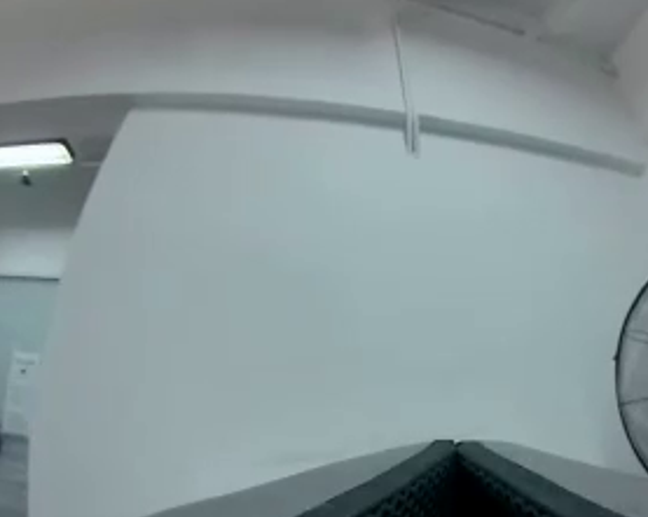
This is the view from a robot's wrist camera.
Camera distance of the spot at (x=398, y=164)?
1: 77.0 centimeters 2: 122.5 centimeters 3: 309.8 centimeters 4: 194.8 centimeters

2

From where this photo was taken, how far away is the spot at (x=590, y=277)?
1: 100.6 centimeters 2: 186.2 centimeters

1

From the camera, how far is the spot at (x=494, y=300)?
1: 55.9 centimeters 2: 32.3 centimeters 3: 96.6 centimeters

3

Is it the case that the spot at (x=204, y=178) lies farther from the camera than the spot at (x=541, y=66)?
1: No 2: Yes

1

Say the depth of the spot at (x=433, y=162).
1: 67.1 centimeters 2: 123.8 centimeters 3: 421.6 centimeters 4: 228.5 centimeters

2

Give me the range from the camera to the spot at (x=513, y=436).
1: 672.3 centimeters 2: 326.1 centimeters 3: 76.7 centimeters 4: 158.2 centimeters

3

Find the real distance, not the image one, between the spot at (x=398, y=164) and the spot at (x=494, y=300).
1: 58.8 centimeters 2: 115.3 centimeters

1

